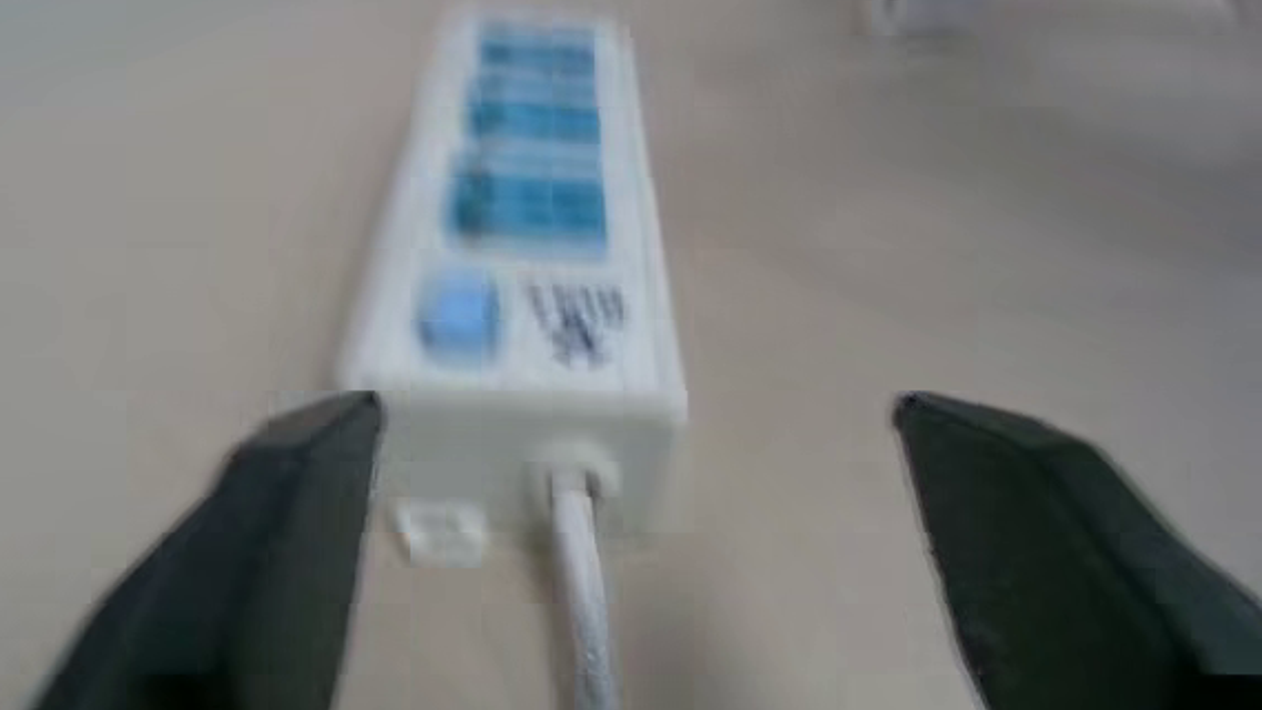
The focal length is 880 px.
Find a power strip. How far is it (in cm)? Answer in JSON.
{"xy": [515, 345], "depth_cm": 15.1}
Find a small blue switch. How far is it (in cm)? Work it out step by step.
Location: (460, 298)
Endpoints: (420, 315), (497, 315)
Size in pixels = 497 - 420 = 77 px
Actual size ≈ 1.3 cm
Distance from the camera = focal length × actual size / size in pixels = 880 × 1.3 / 77 = 14.9 cm
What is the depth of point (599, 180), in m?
0.195
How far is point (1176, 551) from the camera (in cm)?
6.6
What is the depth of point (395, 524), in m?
0.160
